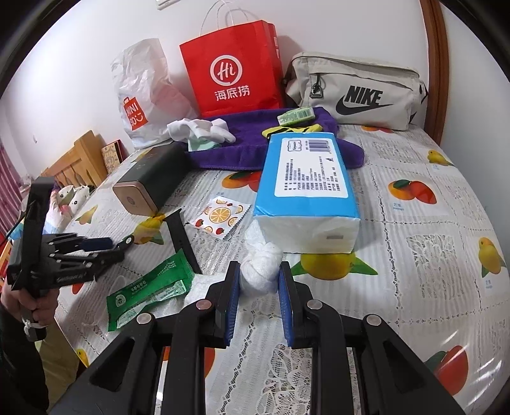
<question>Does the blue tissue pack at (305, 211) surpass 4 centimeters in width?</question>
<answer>Yes.</answer>
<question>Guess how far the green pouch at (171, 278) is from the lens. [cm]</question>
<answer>It's roughly 18 centimeters from the lens.</answer>
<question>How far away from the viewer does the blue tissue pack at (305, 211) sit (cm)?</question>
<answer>That's 15 centimeters.</answer>
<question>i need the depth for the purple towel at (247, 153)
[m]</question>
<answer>Looks like 0.29 meters.</answer>
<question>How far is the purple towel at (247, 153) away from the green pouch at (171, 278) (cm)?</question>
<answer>It comes to 21 centimeters.</answer>
